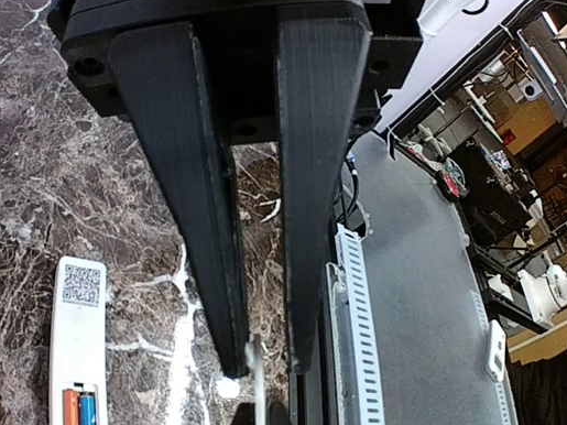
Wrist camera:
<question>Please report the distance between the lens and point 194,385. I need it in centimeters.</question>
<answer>Roughly 25.8 cm</answer>
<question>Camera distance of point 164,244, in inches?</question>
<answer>Roughly 12.3 in</answer>
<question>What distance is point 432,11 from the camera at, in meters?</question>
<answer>Roughly 0.346 m</answer>
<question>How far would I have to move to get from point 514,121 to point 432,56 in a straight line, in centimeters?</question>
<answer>Roughly 435.2 cm</answer>
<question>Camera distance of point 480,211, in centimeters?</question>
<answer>Roughly 302.1 cm</answer>
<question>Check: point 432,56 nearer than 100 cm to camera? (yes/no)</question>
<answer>Yes</answer>
